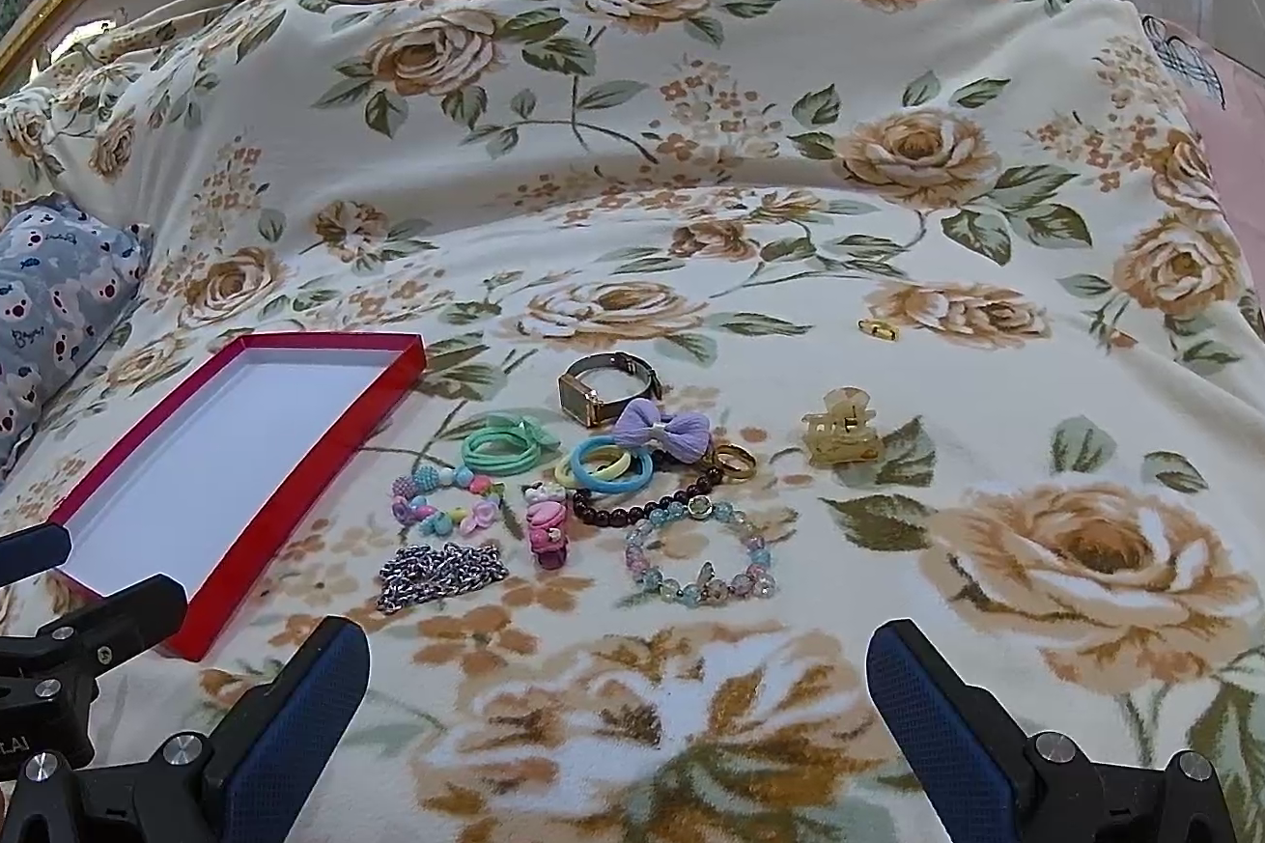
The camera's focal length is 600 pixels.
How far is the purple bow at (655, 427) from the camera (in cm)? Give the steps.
Actual span ≈ 5.0 cm
Endpoints: (618, 418), (709, 442)
Span in pixels = sqrt((709 - 618)^2 + (442 - 418)^2) = 94 px
Depth = focal length * actual span / span in pixels = 600 * 5.0 / 94 = 31.9 cm
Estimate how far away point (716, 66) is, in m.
0.57
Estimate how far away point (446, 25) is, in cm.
57.2
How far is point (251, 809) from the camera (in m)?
0.06
